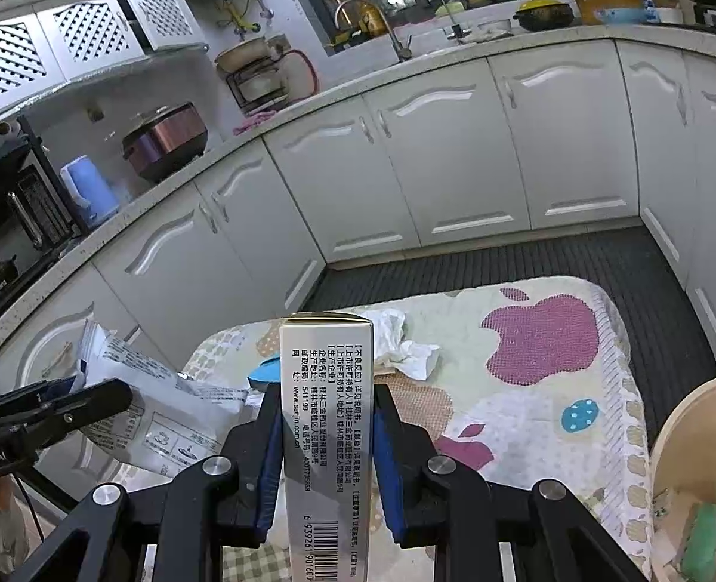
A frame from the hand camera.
Q1. Now find how far point (110, 313) is from point (423, 489).
Options: 70.4 inches | 35.6 inches
A1. 35.6 inches

Q2. In the actual world, point (331, 17) is how far from point (253, 385)?
Options: 38.3 inches | 74.2 inches
A2. 74.2 inches

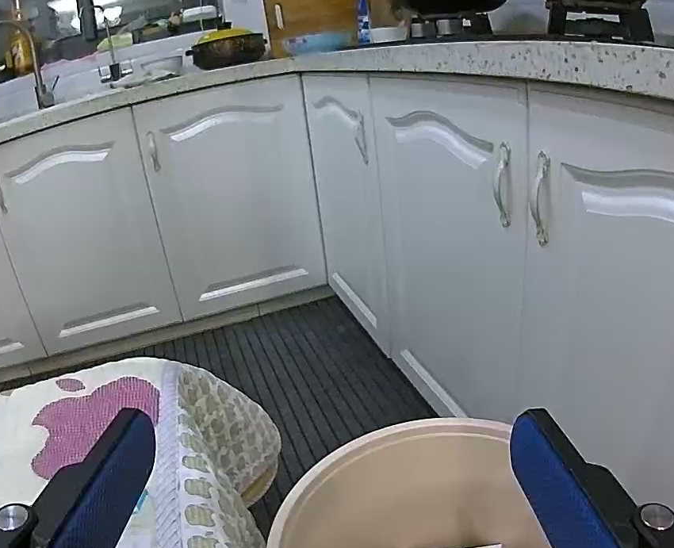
Q3. Now find how far point (580, 504) is from point (597, 417).
Options: 38.3 inches | 138.9 inches | 20.1 inches | 72.9 inches
A3. 20.1 inches

Q4. In the actual world, point (19, 530) is how far from point (321, 384)?
Options: 44.6 inches | 71.2 inches
A4. 44.6 inches

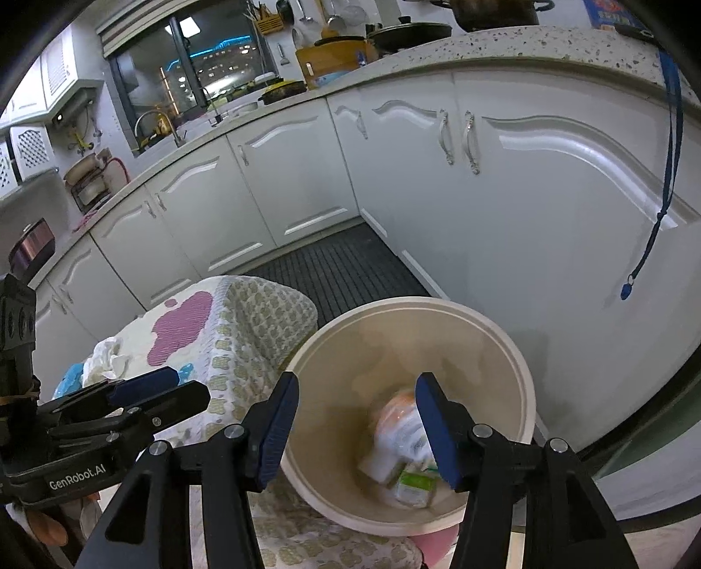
Q5. Now find how far point (338, 349) is from point (391, 277).
Options: 28.6 inches | 50.5 inches
A5. 28.6 inches

Q6. In the actual world, point (576, 339) is how far from point (440, 126)?
Options: 9.4 inches | 27.2 inches | 16.0 inches
A6. 16.0 inches

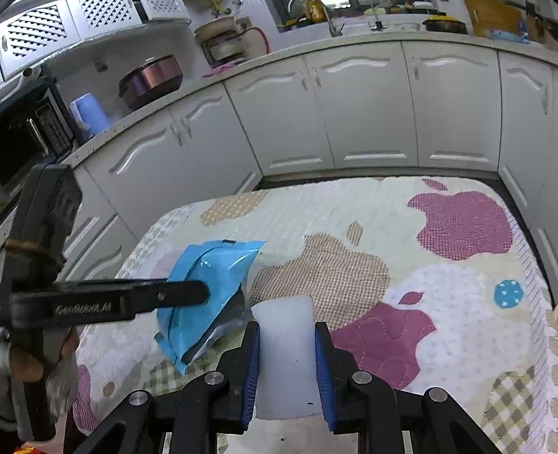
Q7. Now find how far point (292, 451) is from point (374, 219).
Options: 9.3 inches | 6.4 inches | 13.5 inches
A7. 9.3 inches

Q8. In the actual world, point (184, 79) is how far from point (280, 361)?
Options: 49.4 inches | 71.6 inches
A8. 71.6 inches

